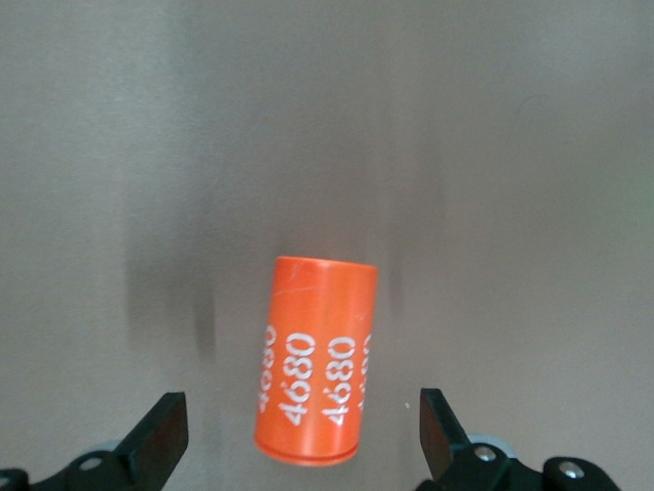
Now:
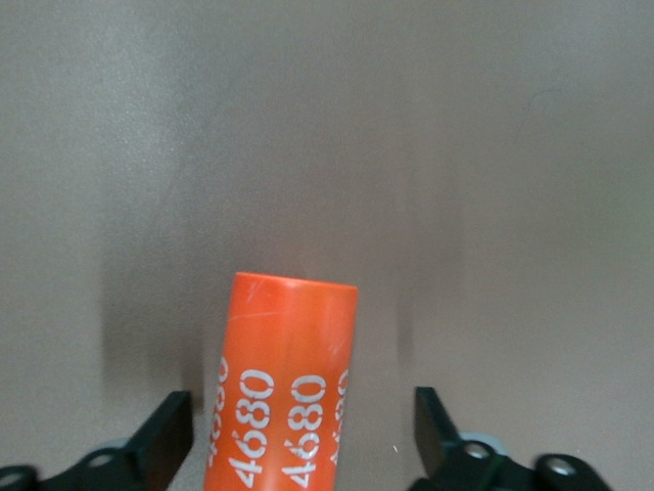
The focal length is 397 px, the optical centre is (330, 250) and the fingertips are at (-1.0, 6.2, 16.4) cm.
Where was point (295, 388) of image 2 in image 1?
[331, 347]
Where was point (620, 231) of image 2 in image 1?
[602, 220]
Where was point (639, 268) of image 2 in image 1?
[618, 252]
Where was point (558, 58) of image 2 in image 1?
[545, 67]
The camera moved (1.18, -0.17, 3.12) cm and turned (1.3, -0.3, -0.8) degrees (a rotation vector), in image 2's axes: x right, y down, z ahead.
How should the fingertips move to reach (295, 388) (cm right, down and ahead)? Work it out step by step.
In image 1: (331, 347)
Lens distortion: small
With the camera's turn undone = (331, 347) rotated by (-1.3, 0.3, 0.8) degrees = (332, 357)
Parallax in x = 332 − 295 = 37 px
Pixels from centre = 332 − 330 = 2 px
Depth = (focal length × move right − pixels from centre × move ahead) / parallax = (397 × 1.18 − 2 × 3.12) / 37 = (468.46 − 6.24) / 37 = 462.22 / 37 = 12.5 cm
Right of the camera = (x − centre x) × depth / focal length = (295 − 330) × 12.5 / 397 = -1.1 cm
Down from the camera = (y − centre y) × depth / focal length = (388 − 250) × 12.5 / 397 = 4.3 cm
From the fingertips = (right, down, depth) − fingertips = (-1.1, 4.3, 12.5) − (-1.0, 6.2, 16.4) = (-0.1, -1.9, -3.9) cm
If I closed now, would that point be between the fingertips? no
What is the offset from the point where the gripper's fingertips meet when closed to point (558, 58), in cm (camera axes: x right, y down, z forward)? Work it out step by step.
In image 1: (545, 67)
Lens distortion: small
With the camera's turn undone = (545, 67) rotated by (-1.3, 0.3, 0.8) degrees = (548, 80)
Parallax in y = 80 − 58 = 22 px
Pixels from centre = 80 − 250 = -170 px
Depth = (focal length × move down − pixels from centre × move ahead) / parallax = (397 × (-0.17) − (-170) × 3.12) / 22 = (-67.49 − (-530.4)) / 22 = 462.91 / 22 = 21.0 cm
Right of the camera = (x − centre x) × depth / focal length = (558 − 330) × 21.0 / 397 = 12.1 cm
Down from the camera = (y − centre y) × depth / focal length = (58 − 250) × 21.0 / 397 = -10.2 cm
From the fingertips = (right, down, depth) − fingertips = (12.1, -10.2, 21.0) − (-1.0, 6.2, 16.4) = (13.1, -16.4, 4.6) cm
If I closed now, would that point be between the fingertips? no
